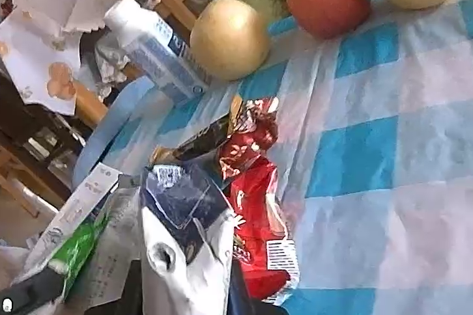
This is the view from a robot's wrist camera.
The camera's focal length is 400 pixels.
If the red wrapper near x=262, y=245 slides left in the image, does the sideways gap between it and the bottle near x=143, y=34 get smaller? Yes.
Would moving the gripper rightward in the image take it from the red wrapper near x=262, y=245 toward the bottle near x=143, y=34? No.
